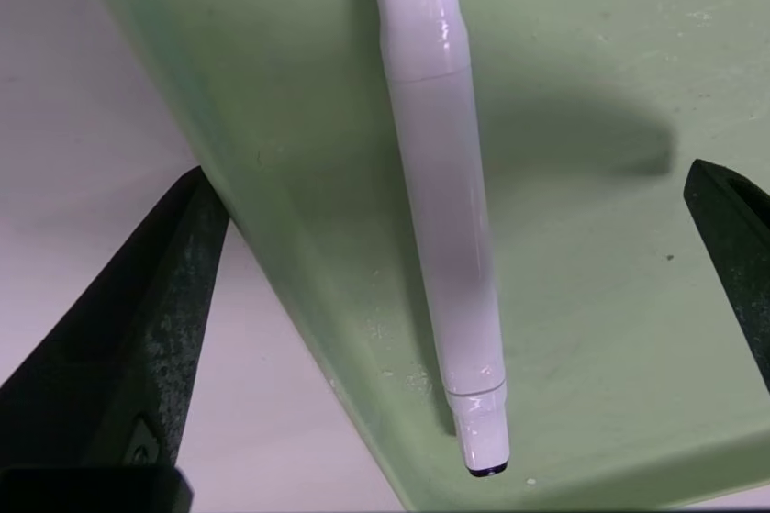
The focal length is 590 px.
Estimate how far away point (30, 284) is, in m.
0.139
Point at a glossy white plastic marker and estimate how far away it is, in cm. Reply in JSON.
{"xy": [440, 168], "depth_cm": 11.0}
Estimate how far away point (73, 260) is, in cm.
13.7
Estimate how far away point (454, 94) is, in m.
0.105
